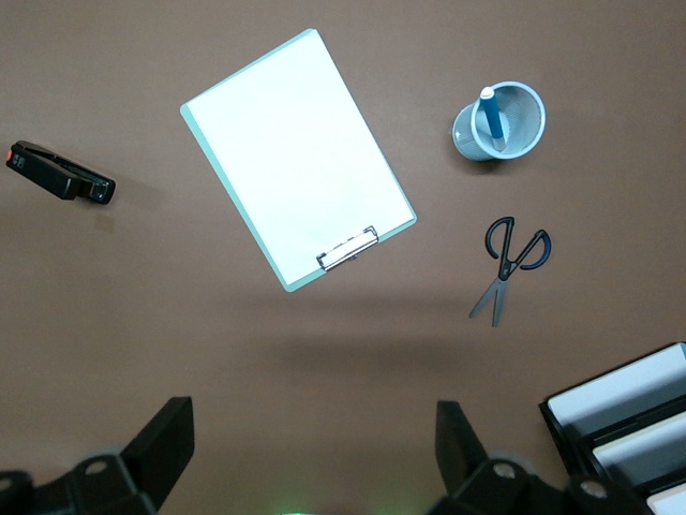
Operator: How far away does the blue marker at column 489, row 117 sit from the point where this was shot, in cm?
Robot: Depth: 51.1 cm.
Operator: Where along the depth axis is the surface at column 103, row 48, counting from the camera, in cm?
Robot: Close to 57.9 cm.
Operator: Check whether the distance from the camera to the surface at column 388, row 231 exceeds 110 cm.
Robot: No.
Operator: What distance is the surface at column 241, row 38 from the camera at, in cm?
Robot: The camera is 57.5 cm from the surface at column 241, row 38.
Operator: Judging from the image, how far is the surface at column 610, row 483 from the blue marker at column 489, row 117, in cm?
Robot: Around 48.6 cm, point to point.
